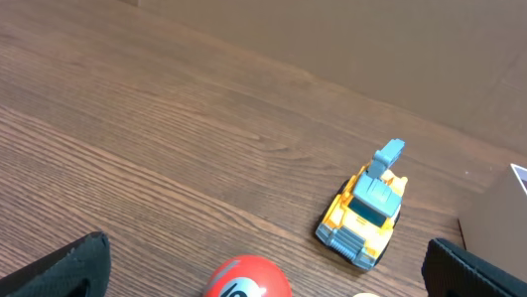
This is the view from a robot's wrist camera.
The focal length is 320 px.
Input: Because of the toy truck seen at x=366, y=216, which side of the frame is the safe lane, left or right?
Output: Left.
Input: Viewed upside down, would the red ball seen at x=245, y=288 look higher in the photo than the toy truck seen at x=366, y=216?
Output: Yes.
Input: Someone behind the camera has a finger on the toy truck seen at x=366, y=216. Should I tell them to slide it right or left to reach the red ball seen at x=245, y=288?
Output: Left.
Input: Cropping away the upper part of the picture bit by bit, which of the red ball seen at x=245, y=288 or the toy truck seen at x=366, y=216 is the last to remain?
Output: The red ball.
